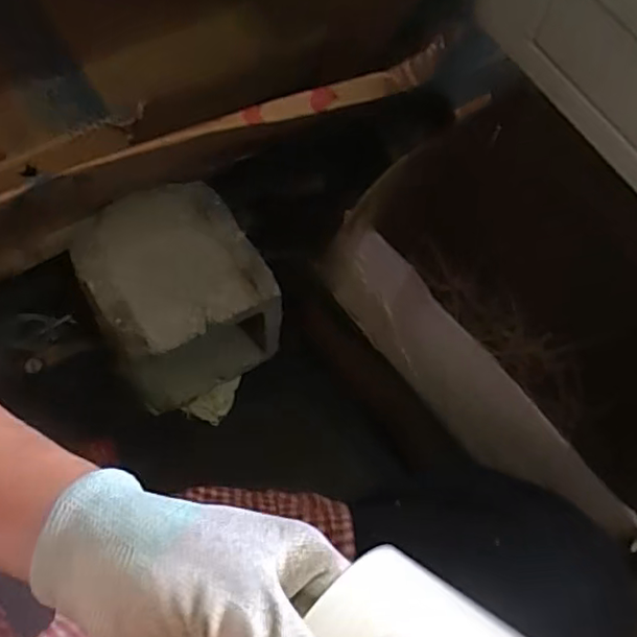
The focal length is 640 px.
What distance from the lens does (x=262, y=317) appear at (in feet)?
2.482

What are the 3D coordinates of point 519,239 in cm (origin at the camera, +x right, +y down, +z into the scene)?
(25.1, -9.8, 80.0)

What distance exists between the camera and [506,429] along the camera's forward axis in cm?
58.8

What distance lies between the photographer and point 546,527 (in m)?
0.438

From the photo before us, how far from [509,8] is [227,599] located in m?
0.453

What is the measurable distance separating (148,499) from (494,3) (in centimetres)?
43.9

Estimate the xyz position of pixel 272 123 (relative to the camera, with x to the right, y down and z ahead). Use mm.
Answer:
(-45, -189, 623)

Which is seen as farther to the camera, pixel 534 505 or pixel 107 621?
pixel 534 505

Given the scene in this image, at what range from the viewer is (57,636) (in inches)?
13.13

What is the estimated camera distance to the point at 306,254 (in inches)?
42.15

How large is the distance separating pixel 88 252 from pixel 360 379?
0.393 m

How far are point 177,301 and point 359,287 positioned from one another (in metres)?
0.212

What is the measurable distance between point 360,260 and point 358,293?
4.0 cm

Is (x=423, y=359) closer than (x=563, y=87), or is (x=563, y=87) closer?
(x=563, y=87)

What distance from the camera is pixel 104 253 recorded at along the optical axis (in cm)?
72.9

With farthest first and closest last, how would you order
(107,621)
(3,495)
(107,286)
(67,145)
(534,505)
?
(107,286) > (67,145) > (534,505) > (3,495) > (107,621)

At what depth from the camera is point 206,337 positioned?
0.735 metres

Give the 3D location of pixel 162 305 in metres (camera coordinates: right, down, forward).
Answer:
(-0.174, -0.015, 0.717)

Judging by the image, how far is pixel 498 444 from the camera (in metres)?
0.596

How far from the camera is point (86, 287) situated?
72.2 centimetres

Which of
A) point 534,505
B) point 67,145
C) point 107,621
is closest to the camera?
point 107,621

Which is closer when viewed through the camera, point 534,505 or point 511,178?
point 534,505

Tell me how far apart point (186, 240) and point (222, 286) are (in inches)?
2.80
